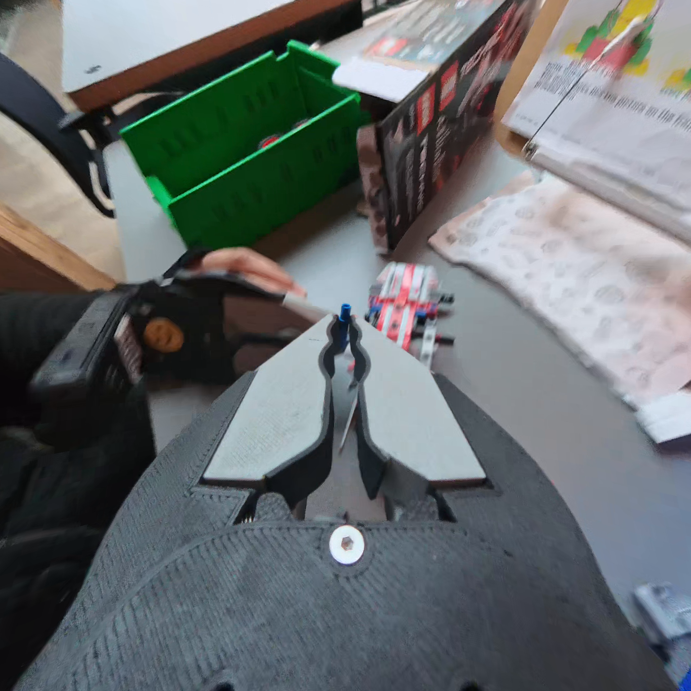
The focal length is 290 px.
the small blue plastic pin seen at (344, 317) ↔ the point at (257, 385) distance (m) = 0.059
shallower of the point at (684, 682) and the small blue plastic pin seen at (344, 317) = small blue plastic pin seen at (344, 317)
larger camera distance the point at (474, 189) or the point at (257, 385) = point at (474, 189)
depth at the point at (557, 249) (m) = 0.289
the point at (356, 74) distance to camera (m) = 0.260
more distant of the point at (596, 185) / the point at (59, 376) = point at (596, 185)
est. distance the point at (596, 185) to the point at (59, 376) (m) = 0.399
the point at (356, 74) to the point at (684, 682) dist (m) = 0.483
